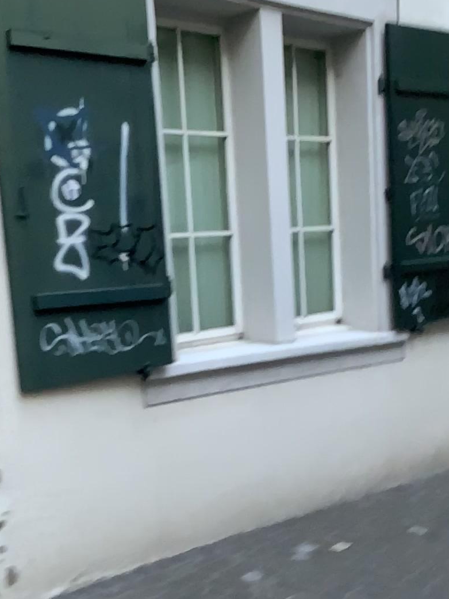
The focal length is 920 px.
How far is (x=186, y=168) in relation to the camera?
15.5ft

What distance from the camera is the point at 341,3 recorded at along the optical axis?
5.05 metres

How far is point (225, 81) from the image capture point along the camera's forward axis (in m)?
4.76

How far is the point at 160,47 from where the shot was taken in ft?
15.4

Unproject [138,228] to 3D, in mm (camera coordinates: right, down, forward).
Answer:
(-367, -302, 3947)

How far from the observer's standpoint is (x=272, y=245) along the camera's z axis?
4.69 m

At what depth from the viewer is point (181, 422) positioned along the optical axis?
4238mm

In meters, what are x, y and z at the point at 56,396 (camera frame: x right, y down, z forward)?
(-0.69, 0.40, 3.73)

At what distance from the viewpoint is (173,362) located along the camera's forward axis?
13.8 feet

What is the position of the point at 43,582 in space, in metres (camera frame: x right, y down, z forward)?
(-0.73, 1.15, 3.65)

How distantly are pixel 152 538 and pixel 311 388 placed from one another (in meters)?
1.28

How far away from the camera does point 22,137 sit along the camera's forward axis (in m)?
3.59

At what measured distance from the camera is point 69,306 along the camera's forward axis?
147 inches
